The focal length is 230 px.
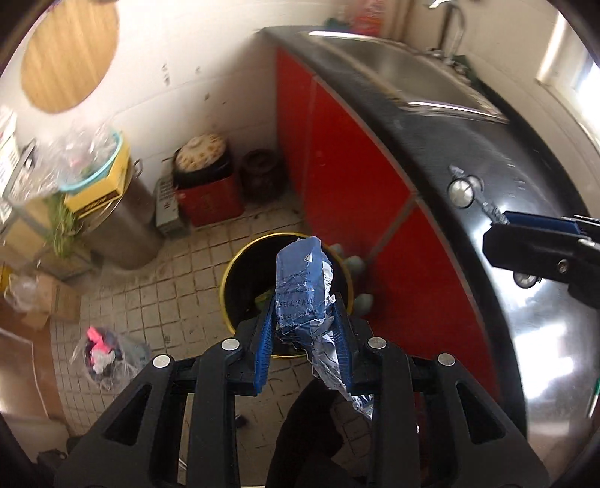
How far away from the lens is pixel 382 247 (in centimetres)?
41.6

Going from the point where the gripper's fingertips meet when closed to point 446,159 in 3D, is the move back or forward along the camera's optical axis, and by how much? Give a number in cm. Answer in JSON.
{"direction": "forward", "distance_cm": 9.0}

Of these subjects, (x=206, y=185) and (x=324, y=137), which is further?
(x=206, y=185)

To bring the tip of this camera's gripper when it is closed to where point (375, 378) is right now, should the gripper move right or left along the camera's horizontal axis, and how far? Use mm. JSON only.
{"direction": "right", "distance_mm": 23}

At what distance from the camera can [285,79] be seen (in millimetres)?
643

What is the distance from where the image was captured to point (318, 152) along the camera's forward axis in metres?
0.587

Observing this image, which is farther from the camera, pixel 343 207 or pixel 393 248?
pixel 343 207

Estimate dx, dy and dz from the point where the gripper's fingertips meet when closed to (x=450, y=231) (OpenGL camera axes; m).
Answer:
(0.150, 0.048, -0.067)

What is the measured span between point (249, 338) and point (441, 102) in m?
0.428

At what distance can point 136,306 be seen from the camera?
817 mm

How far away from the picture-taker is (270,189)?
0.996 meters

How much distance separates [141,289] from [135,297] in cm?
5.1

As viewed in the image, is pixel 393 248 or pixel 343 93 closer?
pixel 343 93

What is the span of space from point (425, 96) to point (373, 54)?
0.333m

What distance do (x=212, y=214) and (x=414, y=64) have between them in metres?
0.966

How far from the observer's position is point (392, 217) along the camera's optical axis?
0.360 meters

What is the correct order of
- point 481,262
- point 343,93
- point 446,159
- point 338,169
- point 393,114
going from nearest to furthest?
1. point 481,262
2. point 446,159
3. point 393,114
4. point 343,93
5. point 338,169

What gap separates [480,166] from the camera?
8.95 inches

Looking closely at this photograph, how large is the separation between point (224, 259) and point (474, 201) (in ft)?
3.021

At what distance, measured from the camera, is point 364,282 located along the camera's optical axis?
1.764 ft

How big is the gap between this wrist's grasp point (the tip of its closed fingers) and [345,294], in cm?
31.3

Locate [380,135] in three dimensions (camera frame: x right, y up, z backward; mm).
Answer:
(101, 140, -261)

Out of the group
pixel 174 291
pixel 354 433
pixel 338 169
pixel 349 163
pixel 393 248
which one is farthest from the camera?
pixel 174 291

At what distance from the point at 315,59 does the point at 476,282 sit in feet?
1.476

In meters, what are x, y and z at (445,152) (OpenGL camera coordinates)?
(0.176, 0.113, -0.227)

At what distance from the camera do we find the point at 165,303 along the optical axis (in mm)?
840

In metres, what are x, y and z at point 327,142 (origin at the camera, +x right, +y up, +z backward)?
(0.062, 0.245, -0.514)
